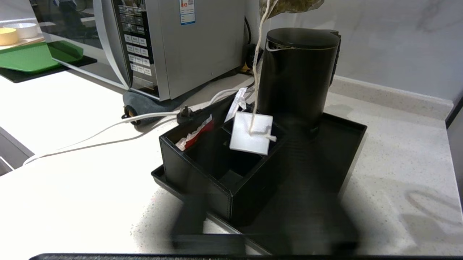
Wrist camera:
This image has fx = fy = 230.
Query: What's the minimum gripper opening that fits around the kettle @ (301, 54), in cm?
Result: Maybe 12.2 cm.
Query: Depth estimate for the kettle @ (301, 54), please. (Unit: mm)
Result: Roughly 352 mm from the viewpoint.
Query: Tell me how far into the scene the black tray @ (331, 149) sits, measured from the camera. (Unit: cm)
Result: Approximately 42.0 cm.
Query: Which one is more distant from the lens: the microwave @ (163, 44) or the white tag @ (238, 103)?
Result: It would be the microwave.
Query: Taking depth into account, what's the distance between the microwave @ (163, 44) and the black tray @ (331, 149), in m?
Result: It's about 0.384 m.
